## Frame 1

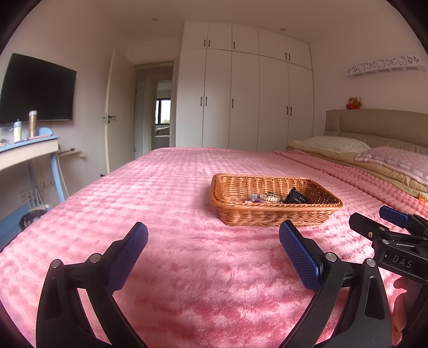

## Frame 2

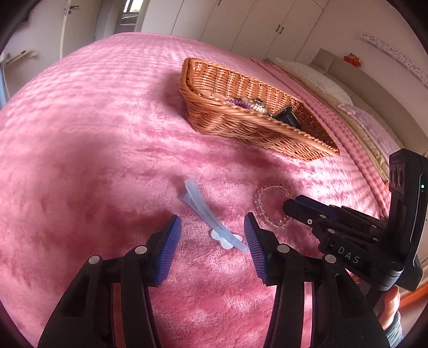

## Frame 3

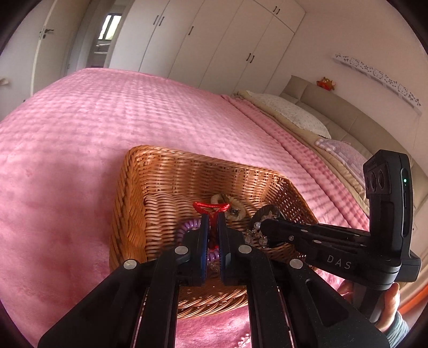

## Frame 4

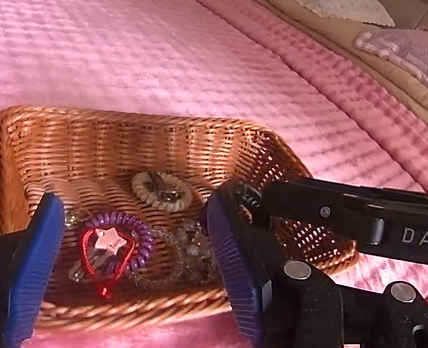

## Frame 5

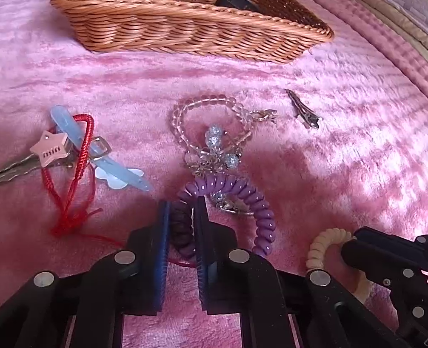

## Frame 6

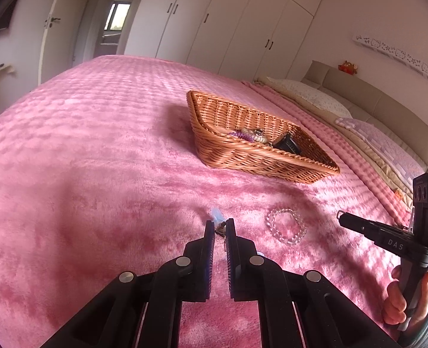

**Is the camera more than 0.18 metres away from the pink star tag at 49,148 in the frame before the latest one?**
No.

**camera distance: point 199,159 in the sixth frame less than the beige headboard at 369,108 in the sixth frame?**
Yes.

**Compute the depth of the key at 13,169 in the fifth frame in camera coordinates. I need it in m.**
0.12 metres.

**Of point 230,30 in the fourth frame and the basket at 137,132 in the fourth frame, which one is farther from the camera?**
Point 230,30 in the fourth frame.

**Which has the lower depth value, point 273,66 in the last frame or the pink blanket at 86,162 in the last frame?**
The pink blanket at 86,162 in the last frame.

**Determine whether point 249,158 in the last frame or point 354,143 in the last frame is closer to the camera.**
Point 249,158 in the last frame.

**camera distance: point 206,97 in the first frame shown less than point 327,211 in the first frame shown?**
No.

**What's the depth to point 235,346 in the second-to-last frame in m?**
0.10 metres.

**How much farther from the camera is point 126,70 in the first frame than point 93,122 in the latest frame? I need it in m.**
1.79 metres.

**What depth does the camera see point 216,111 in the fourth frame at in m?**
0.53 metres.

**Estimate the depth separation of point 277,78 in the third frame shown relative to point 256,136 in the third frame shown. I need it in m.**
1.25 metres.

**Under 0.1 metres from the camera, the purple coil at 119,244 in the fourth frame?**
No.

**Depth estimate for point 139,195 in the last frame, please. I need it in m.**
0.17 metres.

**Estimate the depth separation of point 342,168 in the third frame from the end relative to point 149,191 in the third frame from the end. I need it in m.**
0.25 metres.

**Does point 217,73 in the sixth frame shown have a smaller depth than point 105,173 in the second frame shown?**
No.

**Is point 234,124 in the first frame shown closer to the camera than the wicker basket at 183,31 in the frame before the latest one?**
No.

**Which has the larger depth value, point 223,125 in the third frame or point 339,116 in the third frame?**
Point 339,116 in the third frame.

